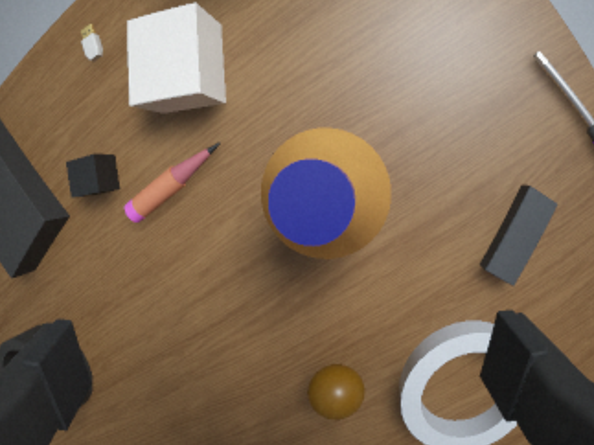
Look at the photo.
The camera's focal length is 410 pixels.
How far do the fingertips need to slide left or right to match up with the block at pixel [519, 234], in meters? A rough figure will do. 0.16 meters right
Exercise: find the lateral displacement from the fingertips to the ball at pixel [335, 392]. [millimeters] 38 millimeters right
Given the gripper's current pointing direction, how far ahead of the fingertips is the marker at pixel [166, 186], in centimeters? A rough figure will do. approximately 22 centimeters
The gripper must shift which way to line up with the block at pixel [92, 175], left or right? left
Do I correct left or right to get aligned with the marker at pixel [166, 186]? left
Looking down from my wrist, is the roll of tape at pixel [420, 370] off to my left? no
